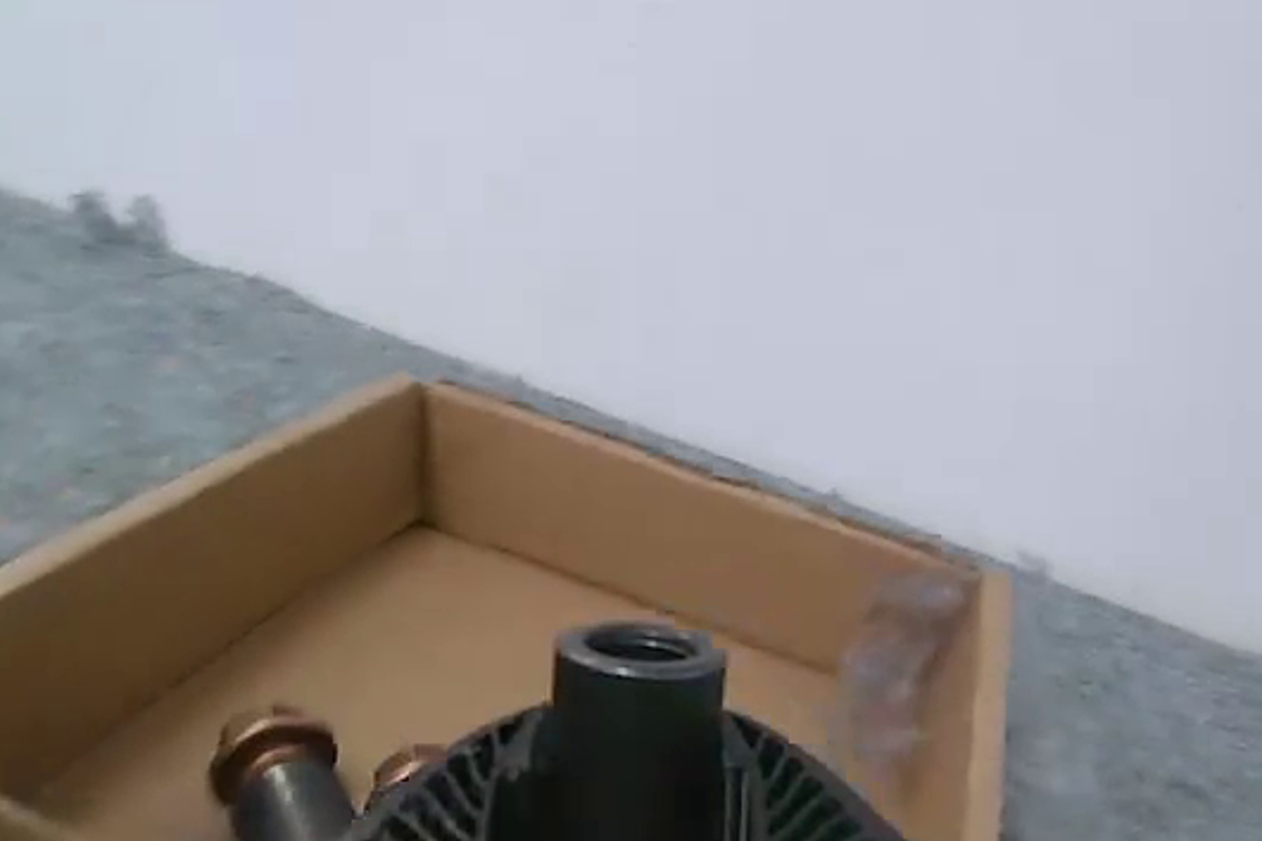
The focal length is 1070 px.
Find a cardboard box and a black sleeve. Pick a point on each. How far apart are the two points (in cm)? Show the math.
Cardboard box: at (699, 568), depth ≈ 26.3 cm
Black sleeve: at (626, 792), depth ≈ 10.8 cm
Difference across the image ≈ 1.7 cm
Depth difference = 26.3 − 10.8 = 15.5 cm
Straight-line distance = √(difference across the image² + depth difference²) = √(1.7² + 15.5²) = 15.6 cm
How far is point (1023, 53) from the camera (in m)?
0.310
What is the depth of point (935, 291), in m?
0.340
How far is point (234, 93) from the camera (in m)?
0.389
